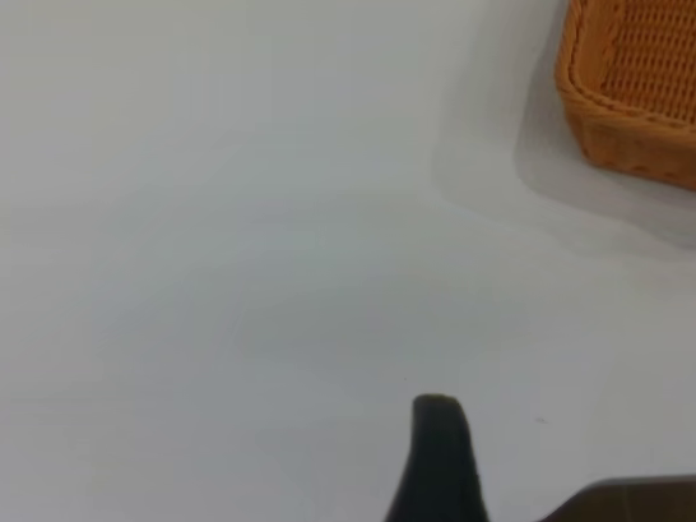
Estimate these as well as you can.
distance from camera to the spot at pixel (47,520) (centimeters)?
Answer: Maybe 45.3cm.
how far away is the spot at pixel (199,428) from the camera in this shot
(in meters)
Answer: Around 0.477m.
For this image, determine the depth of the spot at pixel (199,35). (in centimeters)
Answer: 62.2cm.
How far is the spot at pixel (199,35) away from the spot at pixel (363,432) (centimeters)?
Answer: My estimate is 34.4cm.
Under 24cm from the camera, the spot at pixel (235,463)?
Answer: no
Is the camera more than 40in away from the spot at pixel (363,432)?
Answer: no
